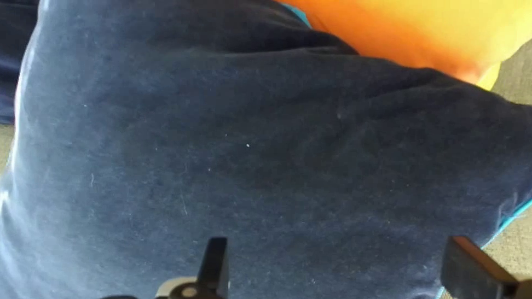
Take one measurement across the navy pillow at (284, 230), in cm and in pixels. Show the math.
Real span ≈ 30.4 cm
Opposite edges: (16, 133), (439, 287)
Span in pixels = √((439 − 16)² + (287 − 133)²) = 450 px
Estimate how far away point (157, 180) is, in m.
0.248
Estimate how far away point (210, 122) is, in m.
0.243
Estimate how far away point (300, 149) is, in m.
0.246
